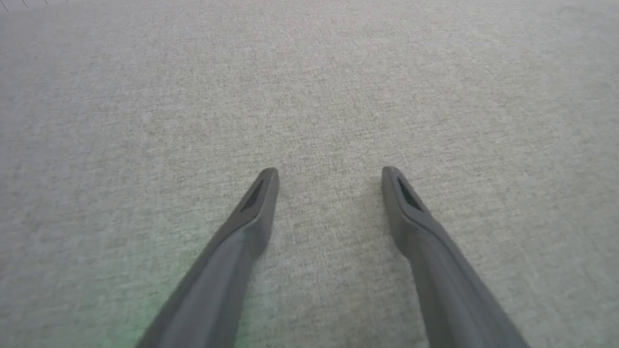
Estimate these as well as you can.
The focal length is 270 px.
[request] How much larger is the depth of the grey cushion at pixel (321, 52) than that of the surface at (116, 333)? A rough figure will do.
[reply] 8 cm
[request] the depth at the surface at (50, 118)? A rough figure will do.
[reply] 12 cm
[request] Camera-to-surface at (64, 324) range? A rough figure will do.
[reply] 8 cm
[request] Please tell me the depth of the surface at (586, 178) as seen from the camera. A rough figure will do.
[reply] 11 cm
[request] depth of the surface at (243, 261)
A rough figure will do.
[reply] 8 cm
